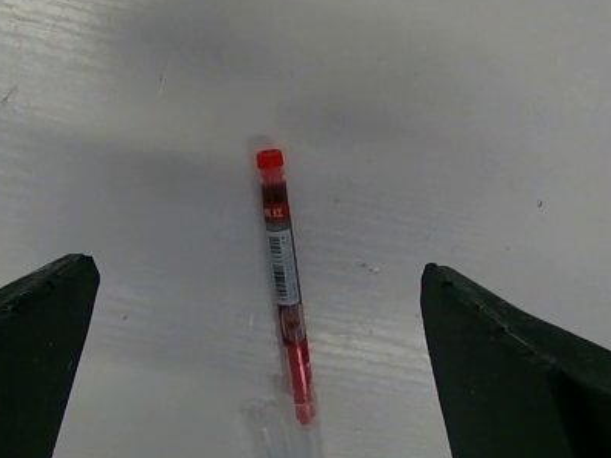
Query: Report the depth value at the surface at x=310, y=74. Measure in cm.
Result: The depth is 21.0cm.
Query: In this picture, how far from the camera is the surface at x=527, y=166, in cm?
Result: The depth is 24.3cm.
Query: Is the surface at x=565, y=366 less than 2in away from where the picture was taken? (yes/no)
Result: no
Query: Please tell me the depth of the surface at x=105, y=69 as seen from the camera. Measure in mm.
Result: The surface at x=105, y=69 sits about 193mm away.
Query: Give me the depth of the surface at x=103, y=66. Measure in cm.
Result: Approximately 19.2cm.
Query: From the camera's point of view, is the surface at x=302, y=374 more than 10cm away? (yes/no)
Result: yes
